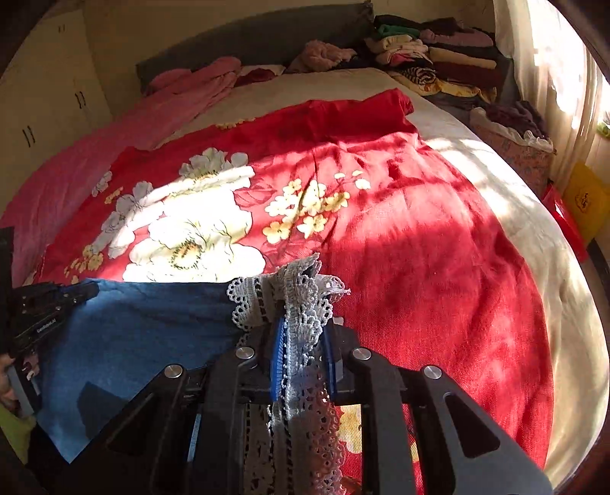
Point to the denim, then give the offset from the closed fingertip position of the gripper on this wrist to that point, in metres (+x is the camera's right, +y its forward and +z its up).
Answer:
(145,328), offset (-0.130, 0.024, -0.027)

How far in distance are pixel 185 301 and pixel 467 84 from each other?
1.74 meters

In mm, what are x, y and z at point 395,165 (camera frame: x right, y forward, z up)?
(111, 252, 102)

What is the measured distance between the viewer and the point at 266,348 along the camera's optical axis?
3.11 inches

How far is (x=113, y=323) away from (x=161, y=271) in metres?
0.08

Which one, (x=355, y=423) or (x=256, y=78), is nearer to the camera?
(x=355, y=423)

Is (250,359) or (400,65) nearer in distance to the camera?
(250,359)

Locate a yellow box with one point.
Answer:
[583,202]

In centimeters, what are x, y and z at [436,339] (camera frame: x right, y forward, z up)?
(8.5, 12.3, -5.7)

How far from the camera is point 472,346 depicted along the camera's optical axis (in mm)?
110

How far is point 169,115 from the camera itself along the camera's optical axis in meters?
0.68

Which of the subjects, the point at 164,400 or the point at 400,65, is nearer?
the point at 164,400

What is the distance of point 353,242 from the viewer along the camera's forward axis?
17.8cm

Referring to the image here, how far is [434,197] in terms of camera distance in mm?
202

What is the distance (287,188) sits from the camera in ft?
0.90

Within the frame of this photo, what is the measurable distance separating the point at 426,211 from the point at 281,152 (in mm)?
229

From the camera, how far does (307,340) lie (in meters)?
0.09

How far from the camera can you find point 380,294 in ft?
0.49

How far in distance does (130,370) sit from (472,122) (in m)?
1.58
